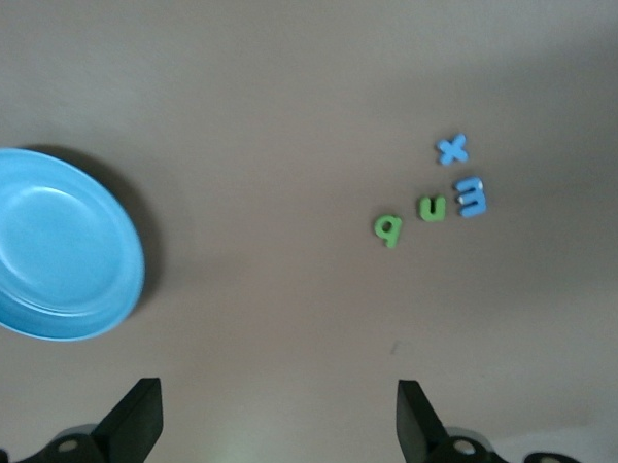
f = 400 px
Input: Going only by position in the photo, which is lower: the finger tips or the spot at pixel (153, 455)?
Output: The spot at pixel (153, 455).
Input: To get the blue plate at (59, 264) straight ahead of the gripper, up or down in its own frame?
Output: Up.
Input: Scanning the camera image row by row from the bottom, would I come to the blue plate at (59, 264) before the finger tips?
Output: No.
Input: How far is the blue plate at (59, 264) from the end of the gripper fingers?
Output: Approximately 34.3 centimeters.
